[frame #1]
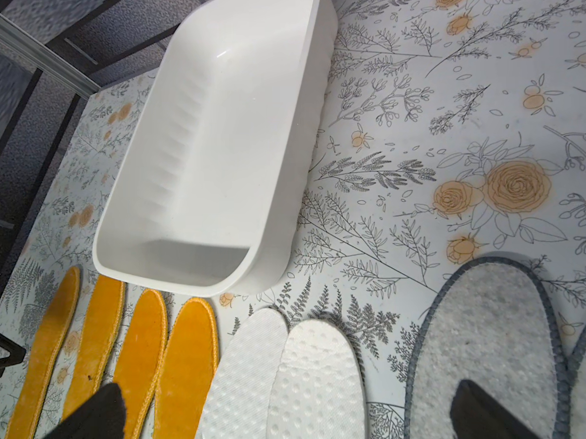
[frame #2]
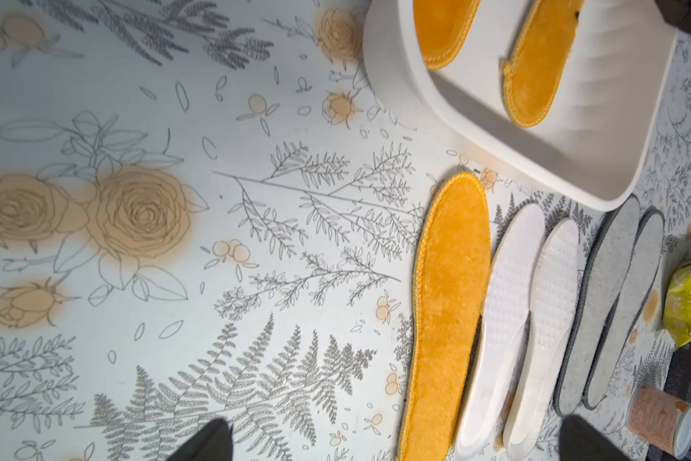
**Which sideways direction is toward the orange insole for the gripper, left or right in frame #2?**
right

